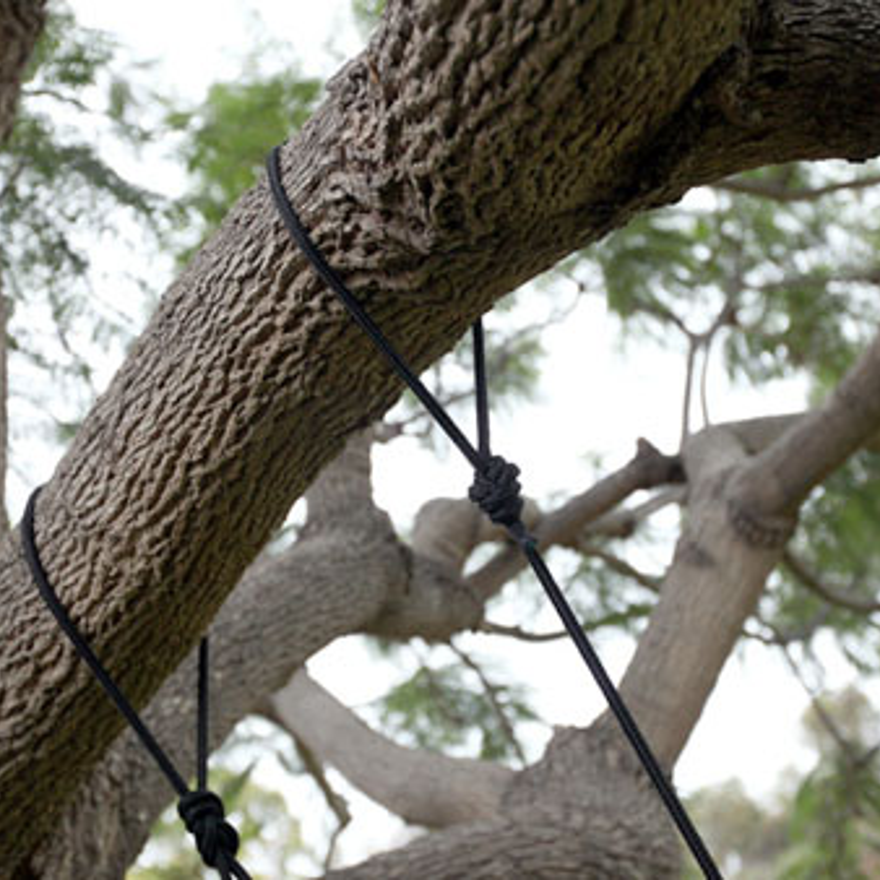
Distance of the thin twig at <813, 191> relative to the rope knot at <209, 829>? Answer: 170 cm
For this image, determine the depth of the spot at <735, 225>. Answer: 340 cm
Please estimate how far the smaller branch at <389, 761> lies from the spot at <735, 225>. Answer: 112 cm
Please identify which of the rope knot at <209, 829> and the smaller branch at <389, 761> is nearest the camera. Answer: the rope knot
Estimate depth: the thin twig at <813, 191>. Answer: 296 cm
